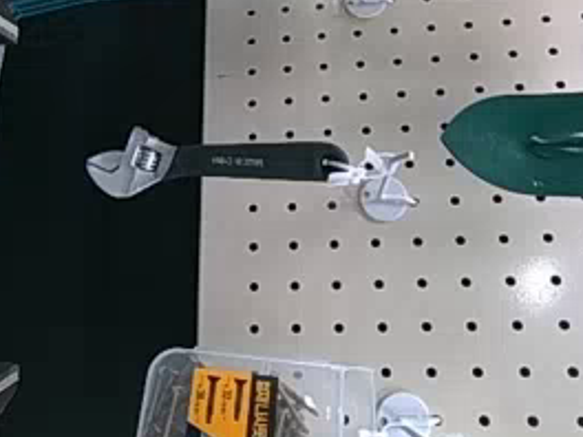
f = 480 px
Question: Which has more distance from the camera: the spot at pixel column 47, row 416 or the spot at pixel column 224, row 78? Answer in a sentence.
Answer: The spot at pixel column 47, row 416 is more distant.

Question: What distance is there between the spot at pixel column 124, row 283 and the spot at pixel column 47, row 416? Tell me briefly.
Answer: Around 20.4 centimetres.

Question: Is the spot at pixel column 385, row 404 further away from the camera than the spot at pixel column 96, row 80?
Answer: No

